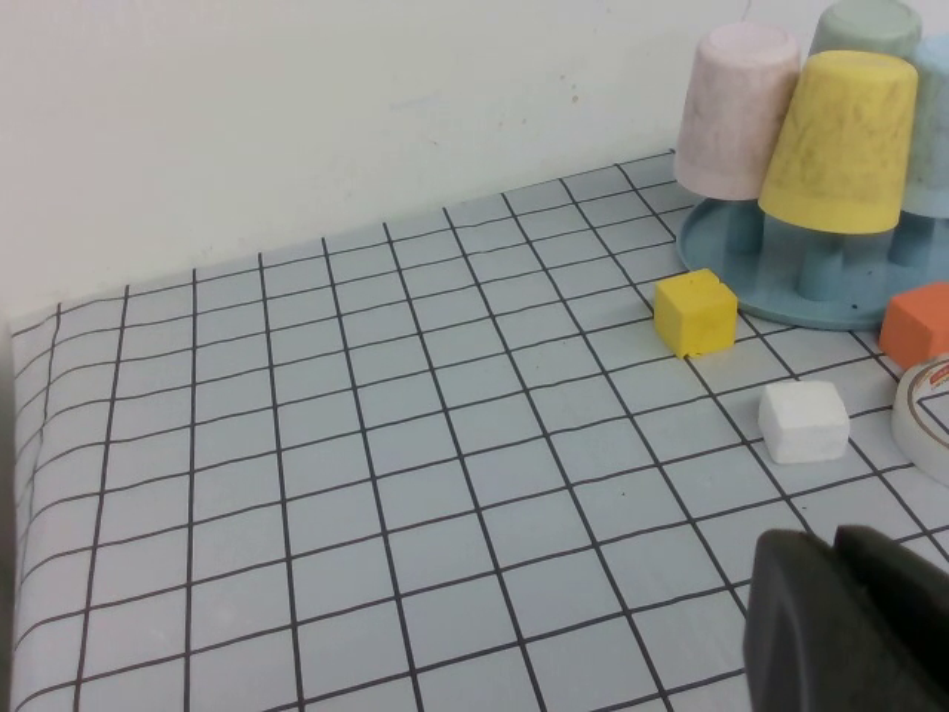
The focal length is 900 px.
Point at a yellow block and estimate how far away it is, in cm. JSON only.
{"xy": [697, 310], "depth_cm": 51.9}
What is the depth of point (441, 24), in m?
0.639
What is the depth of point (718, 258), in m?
0.613
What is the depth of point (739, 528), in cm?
43.3
